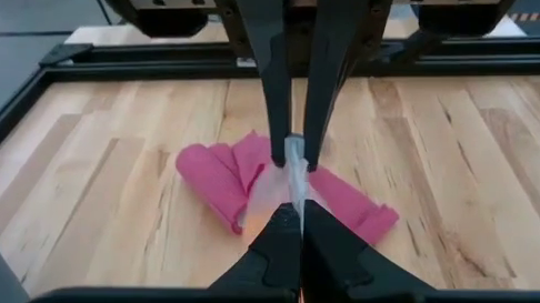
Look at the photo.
Give me the range from the camera to the point at (330, 111). Use a full sentence. The point at (330, 111) appears at a camera distance of 14.1 cm.
What's the distance to the point at (249, 121) from the camera position? Use a full sentence. In camera coordinates, the point at (249, 121) has a depth of 44.3 cm.
How far from the camera would you say the point at (323, 184) is? Use a full sentence. The point at (323, 184) lies at roughly 35.8 cm from the camera.
Checking: how far is the point at (421, 42) from my camera right now? Use a full sentence. The point at (421, 42) appears at a camera distance of 46.2 cm.
Which has the larger depth value, the point at (168, 125) or the point at (452, 163)? Use a full sentence. Depth comparison of the point at (168, 125) and the point at (452, 163): the farther is the point at (168, 125).
What is the distance between the camera and the point at (216, 61)? Use a full sentence. The point at (216, 61) lies at roughly 51.8 cm from the camera.
